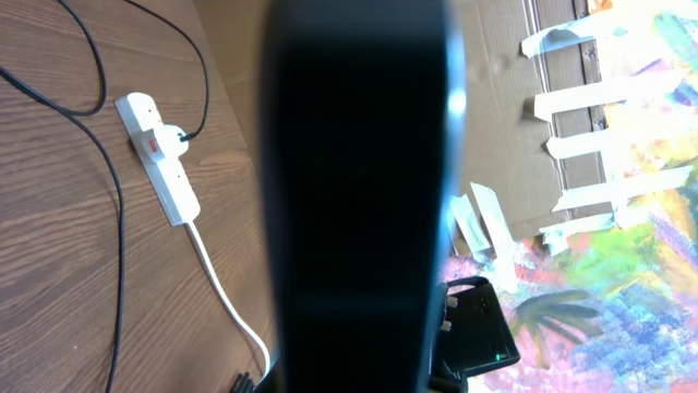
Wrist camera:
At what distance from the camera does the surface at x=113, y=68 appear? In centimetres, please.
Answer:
Depth: 52.5 centimetres.
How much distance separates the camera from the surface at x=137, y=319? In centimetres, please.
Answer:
Looks like 44.3 centimetres.
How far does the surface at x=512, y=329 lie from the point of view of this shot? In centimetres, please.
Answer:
It's roughly 102.1 centimetres from the lens.
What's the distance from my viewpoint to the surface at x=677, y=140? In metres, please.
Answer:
Roughly 0.845 metres from the viewpoint.
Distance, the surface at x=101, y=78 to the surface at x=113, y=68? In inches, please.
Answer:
Roughly 1.5 inches in a straight line.
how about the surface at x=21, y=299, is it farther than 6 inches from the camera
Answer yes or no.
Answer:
Yes
